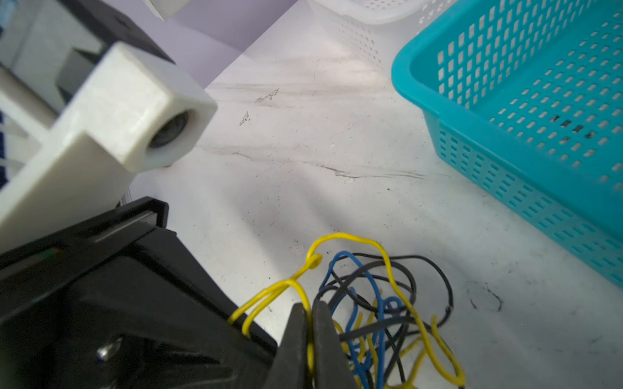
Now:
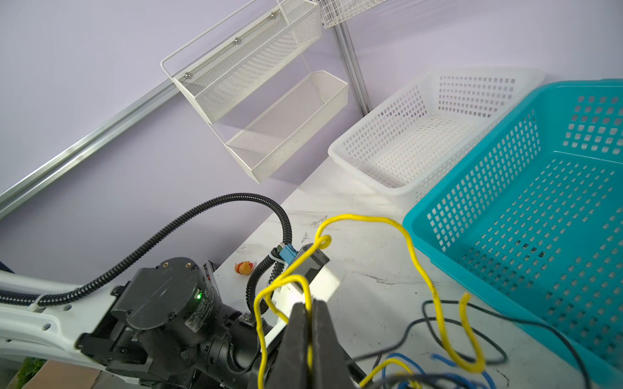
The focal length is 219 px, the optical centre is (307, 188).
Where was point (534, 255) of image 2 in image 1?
[577, 137]
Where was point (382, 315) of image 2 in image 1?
[336, 217]
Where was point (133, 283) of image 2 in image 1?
moved
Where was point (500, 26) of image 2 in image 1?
out of view
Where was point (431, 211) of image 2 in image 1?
[447, 47]
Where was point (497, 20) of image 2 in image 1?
out of view
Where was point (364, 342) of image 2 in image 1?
[307, 250]
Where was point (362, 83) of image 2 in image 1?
out of view
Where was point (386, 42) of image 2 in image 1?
out of view
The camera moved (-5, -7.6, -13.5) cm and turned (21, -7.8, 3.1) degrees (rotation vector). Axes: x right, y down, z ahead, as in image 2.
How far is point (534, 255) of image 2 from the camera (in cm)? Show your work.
In image 1: (577, 137)
Lens distortion: small
Without the rotation = (577, 137) rotated by (-21, 7.8, -3.1) degrees = (653, 198)
Disparity in x = 653 − 534 = 119 px
Pixels from centre = 653 − 307 = 346 px
Depth = (focal length × move right − pixels from centre × move ahead) ÷ disparity = (219 × (-5) − 346 × (-13.5)) ÷ 119 = (-1095 − (-4671)) ÷ 119 = 3576 ÷ 119 = 30.1 cm
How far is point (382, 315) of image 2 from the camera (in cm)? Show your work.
In image 1: (336, 217)
Lens distortion: small, but non-square pixels can throw off triangulation
Estimated depth ≈ 34.1 cm
